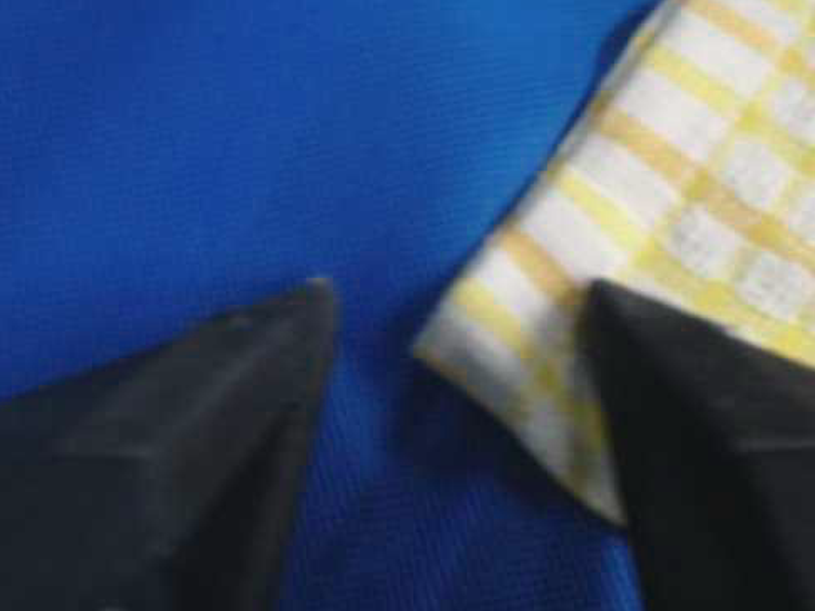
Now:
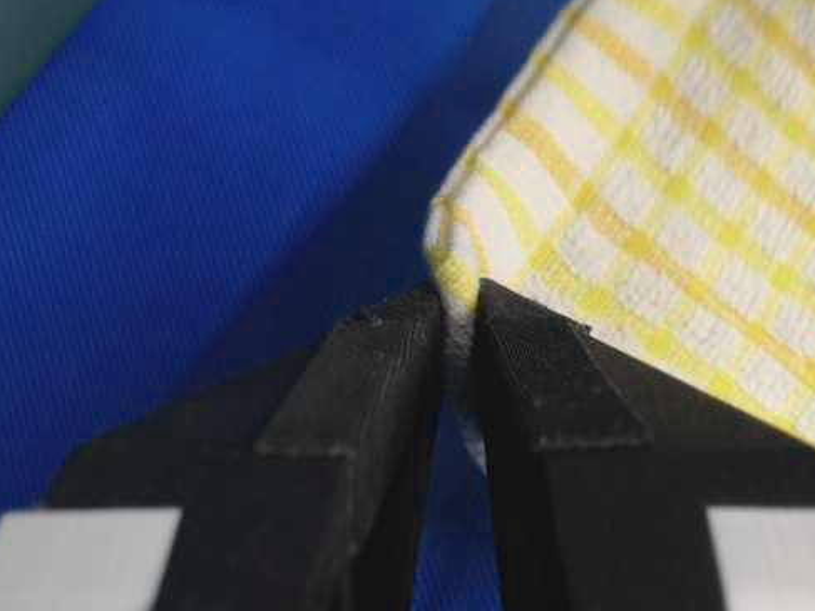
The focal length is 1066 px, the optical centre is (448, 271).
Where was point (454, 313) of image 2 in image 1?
moved
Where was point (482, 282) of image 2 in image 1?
moved
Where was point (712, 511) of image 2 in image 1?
on the gripper
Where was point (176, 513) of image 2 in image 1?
on the gripper
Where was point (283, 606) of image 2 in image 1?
on the gripper
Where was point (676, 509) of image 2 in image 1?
on the gripper
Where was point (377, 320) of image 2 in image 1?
on the gripper
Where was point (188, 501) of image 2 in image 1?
on the gripper
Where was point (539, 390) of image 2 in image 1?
on the gripper
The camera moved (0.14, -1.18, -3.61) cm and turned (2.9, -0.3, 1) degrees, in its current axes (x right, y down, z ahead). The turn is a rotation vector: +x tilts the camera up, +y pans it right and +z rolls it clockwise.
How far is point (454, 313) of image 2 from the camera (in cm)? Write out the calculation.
In image 1: it moved, so can't triangulate
Depth by eye ≈ 14.6 cm
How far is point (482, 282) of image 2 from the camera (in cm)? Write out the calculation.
In image 1: it moved, so can't triangulate
Depth by eye ≈ 15.7 cm
